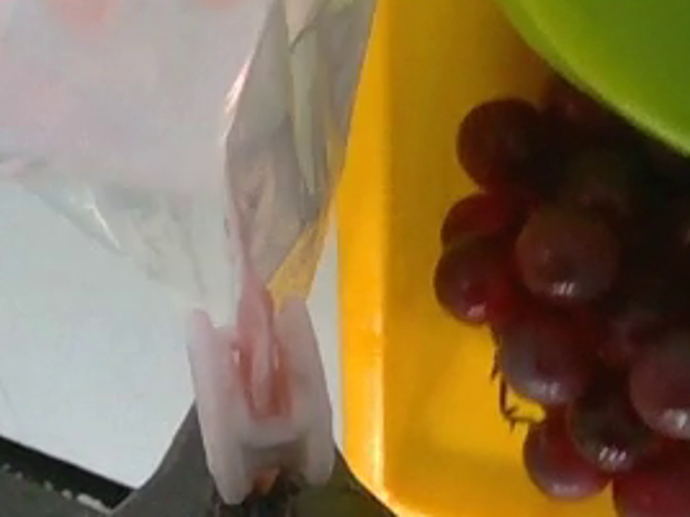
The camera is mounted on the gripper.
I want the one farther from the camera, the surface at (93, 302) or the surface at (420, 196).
surface at (93, 302)
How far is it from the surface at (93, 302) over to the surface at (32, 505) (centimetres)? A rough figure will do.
12
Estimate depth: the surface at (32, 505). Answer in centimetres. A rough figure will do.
43
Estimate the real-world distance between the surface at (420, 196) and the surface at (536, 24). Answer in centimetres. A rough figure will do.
5
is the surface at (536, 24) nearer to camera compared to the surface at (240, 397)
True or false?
False
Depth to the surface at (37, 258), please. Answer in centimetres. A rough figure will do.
36
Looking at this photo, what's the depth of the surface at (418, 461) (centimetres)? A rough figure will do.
27
